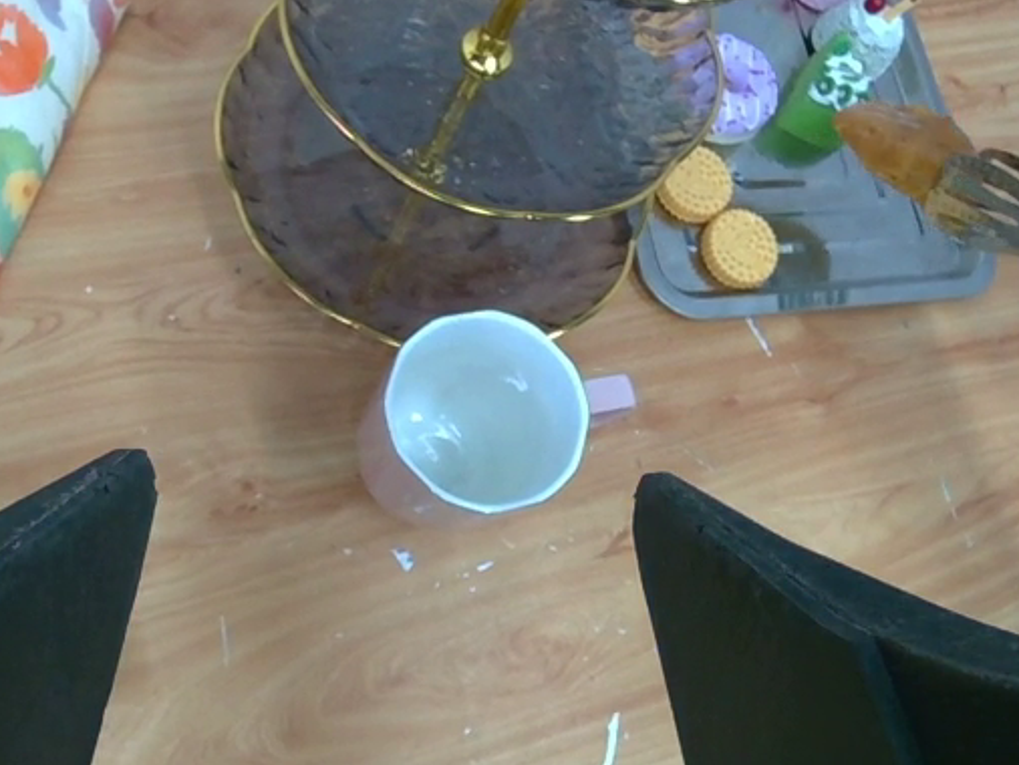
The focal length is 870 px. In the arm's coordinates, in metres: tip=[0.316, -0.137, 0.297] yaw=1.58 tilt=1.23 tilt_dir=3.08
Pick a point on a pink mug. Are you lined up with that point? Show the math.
Pink mug: at (472, 435)
Where the gripper would land if it went straight down: (276, 616)
Gap right in the picture: about 0.088 m
Gap up in the picture: about 0.086 m
Picture right, in the arm's axes = (cos(yaw), sin(yaw)) = (cos(1.58), sin(1.58)) = (-0.009, 1.000)
Picture up, in the arm's axes = (-sin(yaw), cos(yaw)) = (-1.000, -0.009)
Move = gap right * picture right + gap up * picture up = 0.088 * (-0.009, 1.000) + 0.086 * (-1.000, -0.009) = (-0.087, 0.087) m
Target = tip + move = (0.316, -0.137) + (-0.087, 0.087) = (0.229, -0.050) m
Distance to move = sqrt((-0.087)^2 + 0.087^2) = 0.123 m
Lined up (within 0.02 m)? 0.123 >= 0.02, so no
